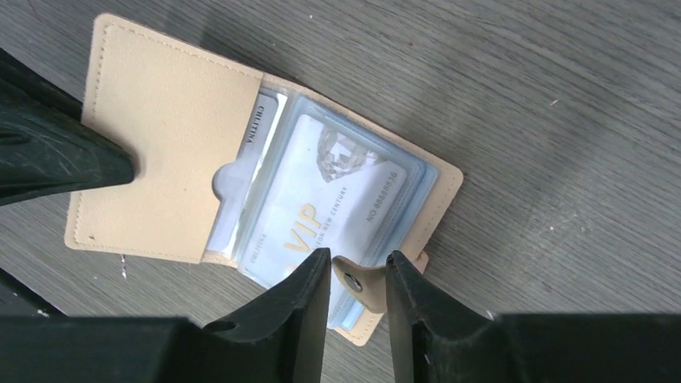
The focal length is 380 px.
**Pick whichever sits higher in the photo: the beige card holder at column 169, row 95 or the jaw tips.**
the beige card holder at column 169, row 95

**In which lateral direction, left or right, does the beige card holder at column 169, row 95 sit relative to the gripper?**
left

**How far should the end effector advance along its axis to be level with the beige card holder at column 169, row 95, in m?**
0.046 metres

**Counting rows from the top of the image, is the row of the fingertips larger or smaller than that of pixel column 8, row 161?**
larger

